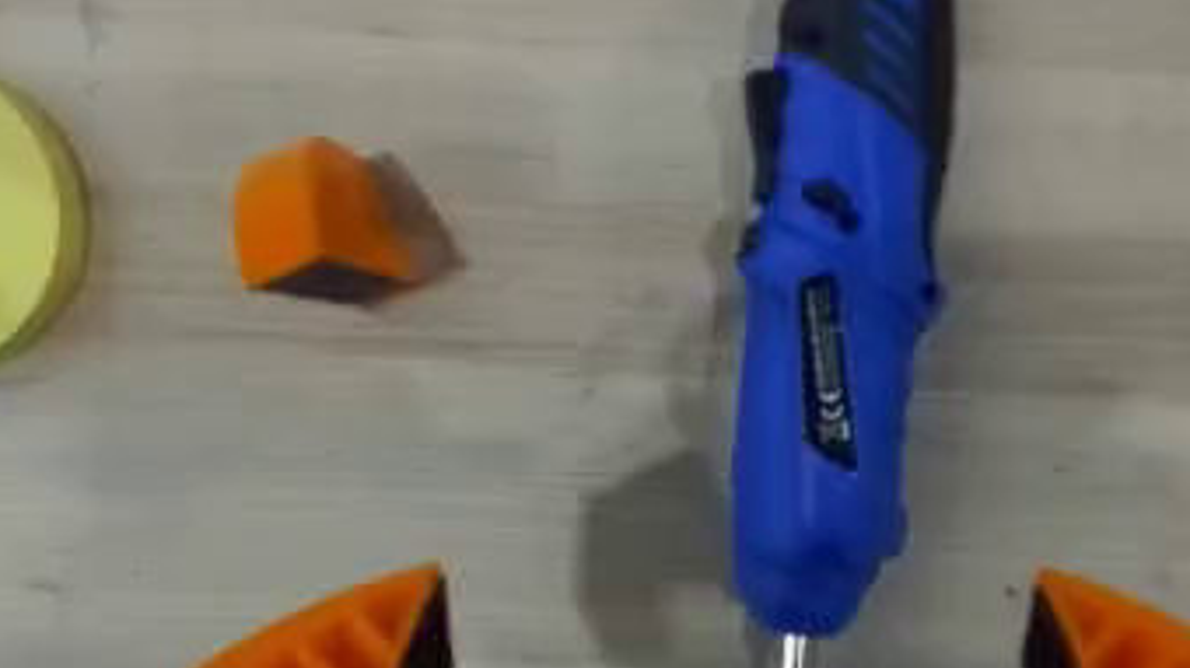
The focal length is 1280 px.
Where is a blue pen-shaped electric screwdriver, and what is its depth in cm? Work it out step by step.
Pixel: (848, 106)
Edges: (748, 301), (941, 309)
Span in the image = √((941 - 748)² + (309 - 301)²) = 193 px
Physical span ≈ 5.3 cm
Depth = focal length × physical span / span in the image = 1280 × 5.3 / 193 = 35.2 cm
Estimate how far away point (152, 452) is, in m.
0.382
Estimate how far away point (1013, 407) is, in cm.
37.3
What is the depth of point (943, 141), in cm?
33.8
